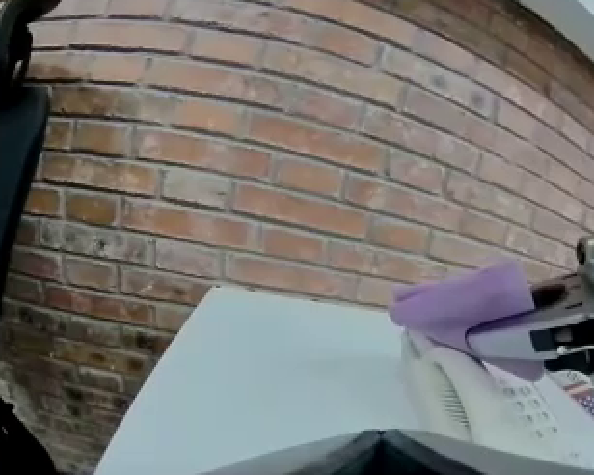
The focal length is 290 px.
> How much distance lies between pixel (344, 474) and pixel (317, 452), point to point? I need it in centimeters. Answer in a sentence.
Measured in 3D, the distance from pixel (344, 474) to pixel (317, 452) is 1.4 centimeters.
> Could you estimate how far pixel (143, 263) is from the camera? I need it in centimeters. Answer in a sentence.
In camera coordinates, pixel (143, 263) has a depth of 52.0 centimeters.
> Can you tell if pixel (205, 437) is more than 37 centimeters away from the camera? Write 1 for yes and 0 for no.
0
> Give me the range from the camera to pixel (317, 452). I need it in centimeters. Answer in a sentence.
In camera coordinates, pixel (317, 452) has a depth of 8.1 centimeters.
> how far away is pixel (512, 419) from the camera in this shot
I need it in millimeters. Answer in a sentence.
The depth of pixel (512, 419) is 171 millimeters.
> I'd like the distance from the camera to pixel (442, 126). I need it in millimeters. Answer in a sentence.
The z-distance from the camera to pixel (442, 126) is 486 millimeters.
